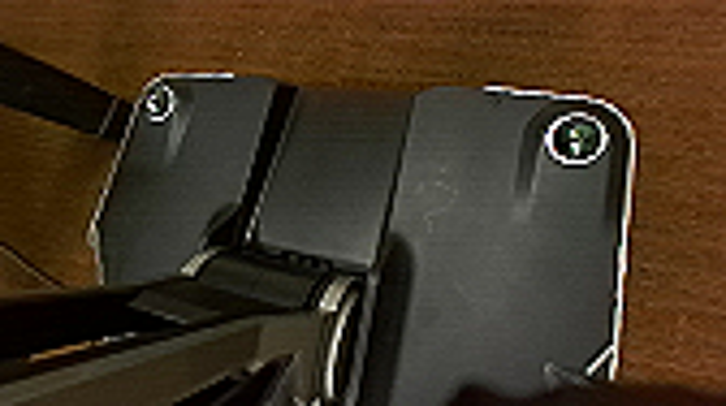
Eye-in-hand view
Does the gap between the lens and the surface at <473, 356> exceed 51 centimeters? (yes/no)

No.

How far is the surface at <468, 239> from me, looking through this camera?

40.7 centimeters.

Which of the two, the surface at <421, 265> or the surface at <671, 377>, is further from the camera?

The surface at <671, 377>.

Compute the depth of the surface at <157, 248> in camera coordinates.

50.8 centimeters.

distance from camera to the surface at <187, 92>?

55.7 centimeters.

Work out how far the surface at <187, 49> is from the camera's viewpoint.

89.7 centimeters.

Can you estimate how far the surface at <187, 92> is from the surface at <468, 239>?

43.7 centimeters.

